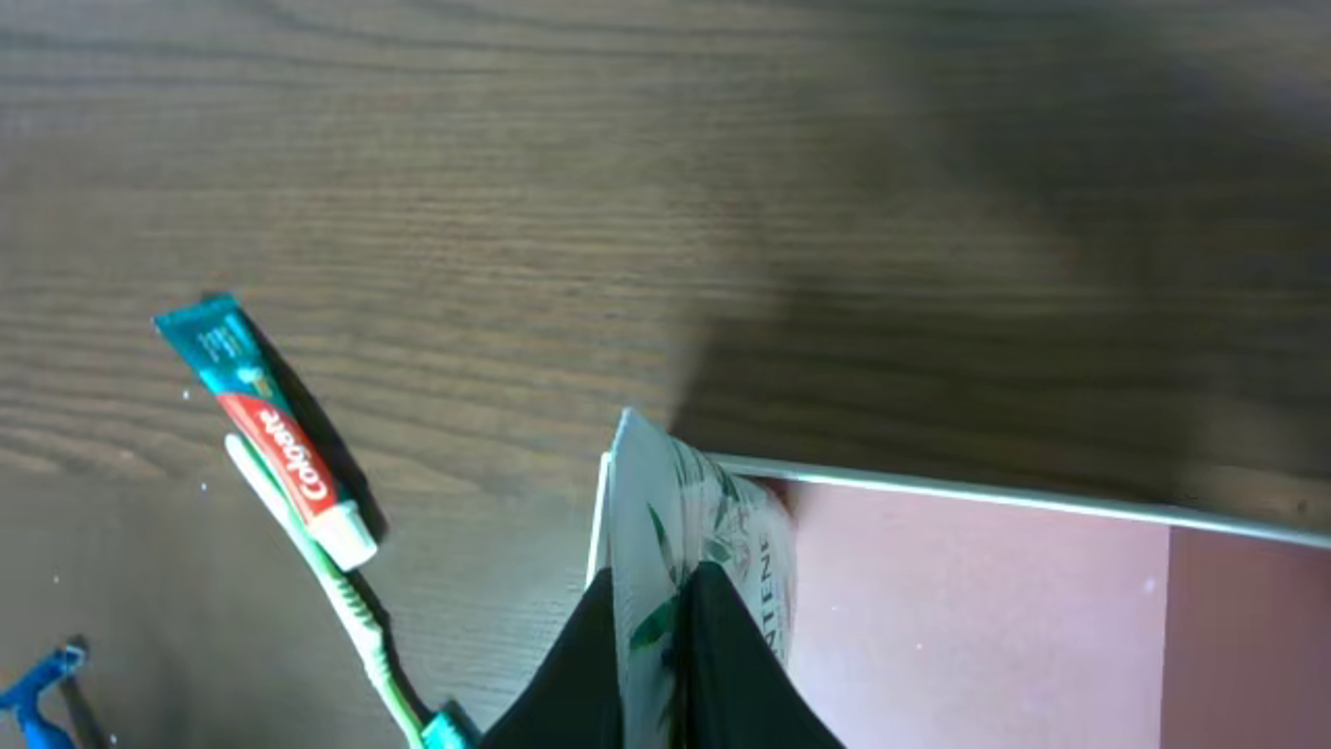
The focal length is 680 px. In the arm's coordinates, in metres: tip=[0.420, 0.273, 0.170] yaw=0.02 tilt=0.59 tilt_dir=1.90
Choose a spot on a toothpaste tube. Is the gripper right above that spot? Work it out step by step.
Toothpaste tube: pixel (204, 329)
Going straight down, the gripper lands at: (657, 619)
Error right in the picture ≈ -0.247 m
Error up in the picture ≈ 0.080 m
Picture right, in the arm's axes = (cos(yaw), sin(yaw)) = (cos(0.02), sin(0.02)) = (1.000, 0.020)
Picture up, in the arm's axes = (-sin(yaw), cos(yaw)) = (-0.020, 1.000)
Move = error right × picture right + error up × picture up = -0.247 × (1.000, 0.020) + 0.080 × (-0.020, 1.000) = (-0.249, 0.075) m
Goal = tip + move = (0.420, 0.273) + (-0.249, 0.075) = (0.171, 0.348) m
Length of the move = √((-0.249)² + 0.075²) = 0.260 m
Lined up (within 0.02 m)? 0.260 ≥ 0.02, so no
